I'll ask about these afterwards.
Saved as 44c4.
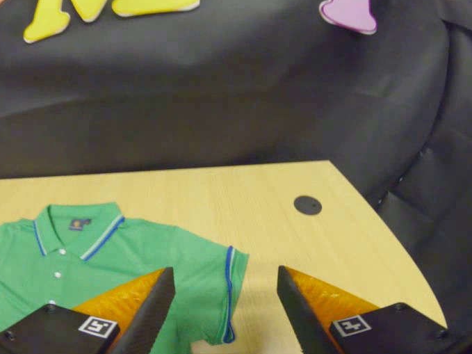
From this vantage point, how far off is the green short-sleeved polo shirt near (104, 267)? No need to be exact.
Somewhere near 25 cm.
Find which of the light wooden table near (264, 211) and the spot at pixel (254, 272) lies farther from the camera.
The light wooden table near (264, 211) is further away.
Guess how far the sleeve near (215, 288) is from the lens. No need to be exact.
25 cm from the camera.
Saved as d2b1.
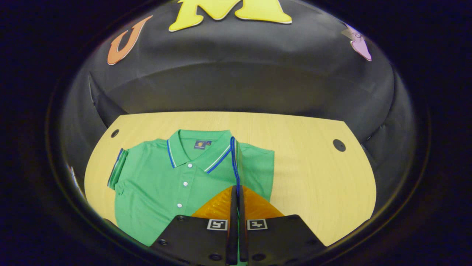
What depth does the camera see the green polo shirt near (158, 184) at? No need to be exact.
That's 19 cm.
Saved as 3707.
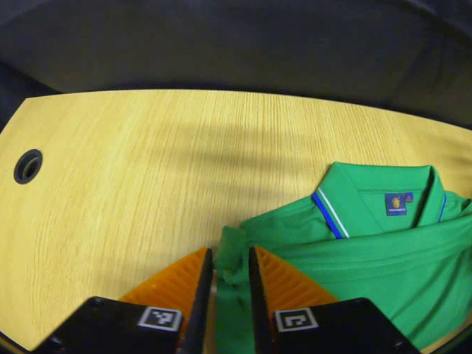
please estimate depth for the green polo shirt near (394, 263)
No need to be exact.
Estimated at 15 cm.
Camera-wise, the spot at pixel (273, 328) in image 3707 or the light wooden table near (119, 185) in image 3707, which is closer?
the spot at pixel (273, 328) in image 3707
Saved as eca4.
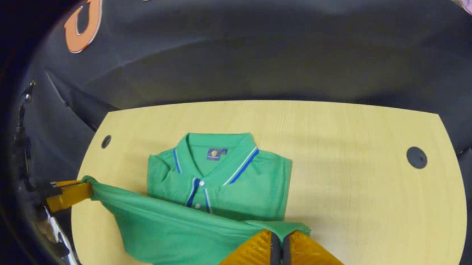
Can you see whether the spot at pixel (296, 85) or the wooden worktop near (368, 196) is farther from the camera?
The spot at pixel (296, 85) is further away.
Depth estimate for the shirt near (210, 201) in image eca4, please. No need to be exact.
Around 30 cm.
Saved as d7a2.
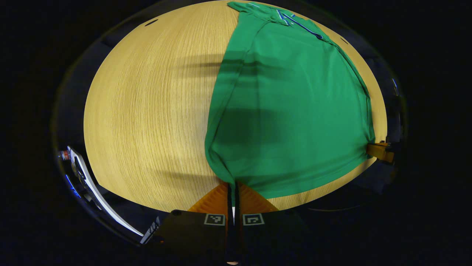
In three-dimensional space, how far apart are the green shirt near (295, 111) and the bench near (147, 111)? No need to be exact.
It comes to 25 cm.
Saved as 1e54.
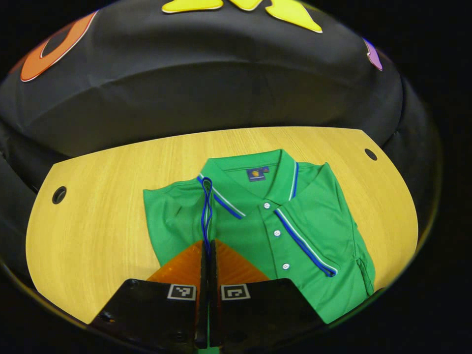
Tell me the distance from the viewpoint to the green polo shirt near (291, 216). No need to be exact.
It's about 20 cm away.
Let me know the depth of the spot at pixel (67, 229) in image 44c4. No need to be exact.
Somewhere near 29 cm.
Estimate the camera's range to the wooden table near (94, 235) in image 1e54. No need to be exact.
15 cm from the camera.
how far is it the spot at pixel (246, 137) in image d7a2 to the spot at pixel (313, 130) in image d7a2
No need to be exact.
About 12 cm apart.
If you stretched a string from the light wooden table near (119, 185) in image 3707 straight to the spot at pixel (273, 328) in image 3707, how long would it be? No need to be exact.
Around 20 cm.
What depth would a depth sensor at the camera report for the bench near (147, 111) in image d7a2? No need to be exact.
It's 16 cm away.
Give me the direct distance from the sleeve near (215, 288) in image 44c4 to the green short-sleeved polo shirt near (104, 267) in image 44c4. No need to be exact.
Close to 16 cm.
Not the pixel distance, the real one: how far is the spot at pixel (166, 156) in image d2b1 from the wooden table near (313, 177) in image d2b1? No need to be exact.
About 36 cm, straight-line.
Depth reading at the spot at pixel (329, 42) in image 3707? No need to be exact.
18 cm from the camera.
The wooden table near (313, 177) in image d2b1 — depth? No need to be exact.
Around 22 cm.
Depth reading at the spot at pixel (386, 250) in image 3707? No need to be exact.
It's 16 cm away.
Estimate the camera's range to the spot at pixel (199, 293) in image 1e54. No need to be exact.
It's roughly 6 cm from the lens.
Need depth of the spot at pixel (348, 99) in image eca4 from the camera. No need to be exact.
About 37 cm.
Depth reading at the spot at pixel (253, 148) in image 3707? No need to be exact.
About 22 cm from the camera.
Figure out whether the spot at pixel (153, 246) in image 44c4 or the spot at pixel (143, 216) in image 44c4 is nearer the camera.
Looks like the spot at pixel (153, 246) in image 44c4.
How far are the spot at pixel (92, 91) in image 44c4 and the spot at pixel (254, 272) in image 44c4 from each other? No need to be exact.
My estimate is 45 cm.
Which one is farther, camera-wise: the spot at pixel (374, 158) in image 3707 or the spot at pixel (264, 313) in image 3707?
Probably the spot at pixel (374, 158) in image 3707.
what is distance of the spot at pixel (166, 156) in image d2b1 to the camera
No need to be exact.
25 cm.
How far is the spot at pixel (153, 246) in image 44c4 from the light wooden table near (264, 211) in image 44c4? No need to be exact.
20 cm
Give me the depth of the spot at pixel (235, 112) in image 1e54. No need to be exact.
31 cm or so.
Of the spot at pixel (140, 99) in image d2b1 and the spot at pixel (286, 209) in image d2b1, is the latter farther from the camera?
nope
